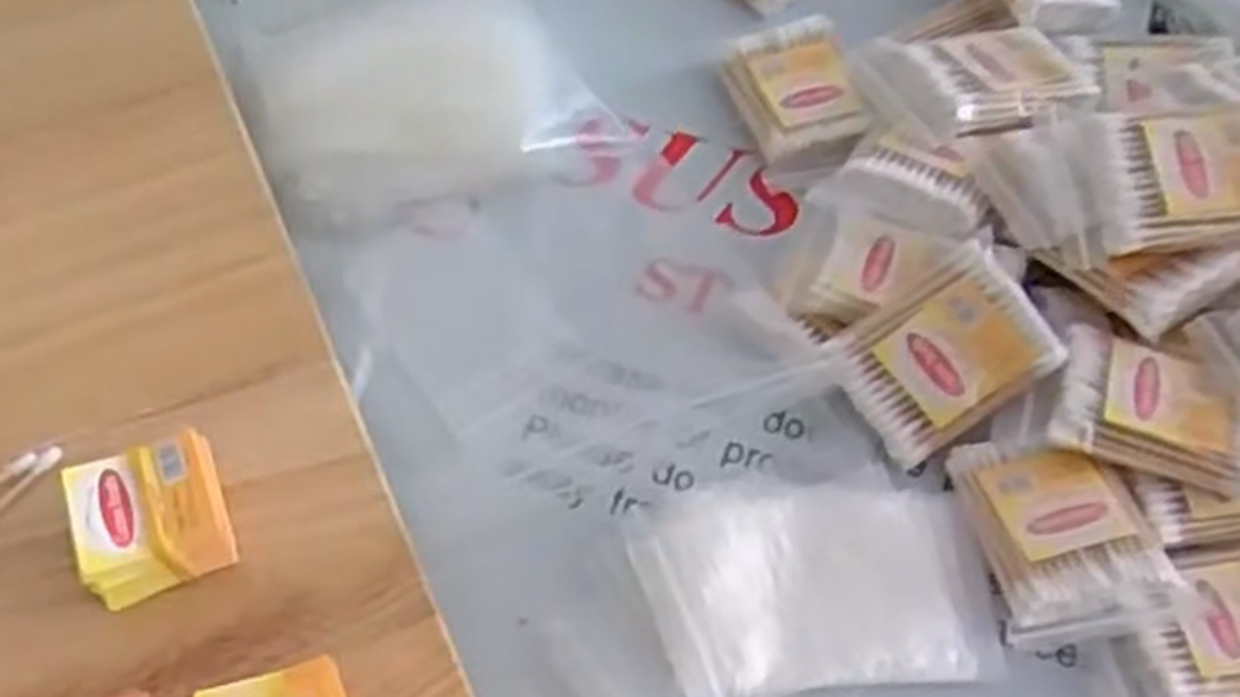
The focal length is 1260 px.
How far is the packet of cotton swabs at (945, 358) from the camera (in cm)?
47.4
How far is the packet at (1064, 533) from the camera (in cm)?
45.2
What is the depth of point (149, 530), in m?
0.397
